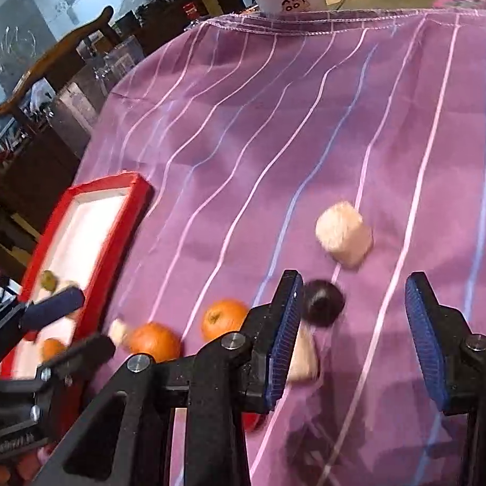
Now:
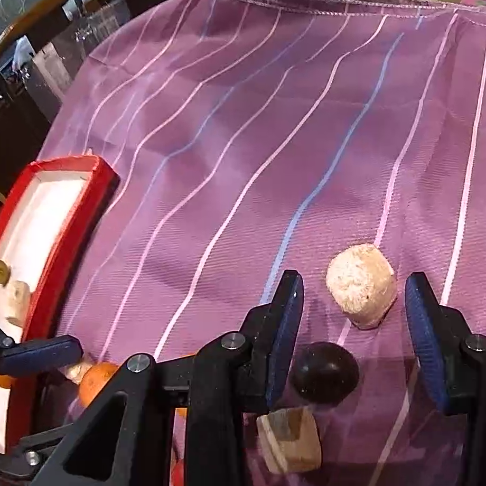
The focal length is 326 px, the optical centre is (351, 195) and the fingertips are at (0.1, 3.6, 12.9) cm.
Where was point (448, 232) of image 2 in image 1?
[408, 193]
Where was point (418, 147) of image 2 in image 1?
[387, 131]
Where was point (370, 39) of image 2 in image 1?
[354, 51]
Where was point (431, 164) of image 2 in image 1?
[397, 142]
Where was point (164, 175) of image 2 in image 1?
[192, 181]
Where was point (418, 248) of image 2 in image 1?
[386, 206]
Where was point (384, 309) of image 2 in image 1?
[362, 252]
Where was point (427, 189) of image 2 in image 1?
[392, 160]
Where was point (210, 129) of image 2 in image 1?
[226, 141]
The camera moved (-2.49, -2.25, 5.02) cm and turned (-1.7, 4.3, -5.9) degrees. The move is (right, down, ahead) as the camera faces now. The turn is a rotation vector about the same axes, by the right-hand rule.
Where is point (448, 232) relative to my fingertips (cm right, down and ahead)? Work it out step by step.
Same point in image 1: (408, 193)
Lens distortion: small
Without the rotation = (408, 193) rotated by (1.7, -4.3, 5.9) degrees = (384, 188)
Disparity in x = 384 - 448 = -64 px
Pixels from centre = 384 - 351 = 33 px
Depth = (focal length · move right - pixels from centre · move ahead) / disparity = (326 · (-2.49) - 33 · 5.02) / (-64) = (-811.74 - 165.66) / (-64) = -977.4 / (-64) = 15.3 cm
Right of the camera ≈ 4.7 cm
Down from the camera ≈ 1.8 cm
Offset = (right, down, depth) - fingertips = (4.7, 1.8, 15.3) - (0.1, 3.6, 12.9) = (4.6, -1.8, 2.4) cm
Between the fingers? no
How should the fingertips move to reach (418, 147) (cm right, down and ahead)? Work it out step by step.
Same point in image 1: (387, 131)
Lens distortion: small
Without the rotation = (387, 131) rotated by (1.7, -4.3, 5.9) degrees = (369, 124)
Disparity in x = 369 - 418 = -49 px
Pixels from centre = 369 - 351 = 18 px
Depth = (focal length · move right - pixels from centre · move ahead) / disparity = (326 · (-2.49) - 18 · 5.02) / (-49) = (-811.74 - 90.36) / (-49) = -902.1 / (-49) = 18.4 cm
Right of the camera = (x - centre x) · depth / focal length = (418 - 351) · 18.4 / 326 = 3.8 cm
Down from the camera = (y - centre y) · depth / focal length = (147 - 195) · 18.4 / 326 = -2.7 cm
Offset = (right, down, depth) - fingertips = (3.8, -2.7, 18.4) - (0.1, 3.6, 12.9) = (3.7, -6.3, 5.5) cm
Between the fingers? no
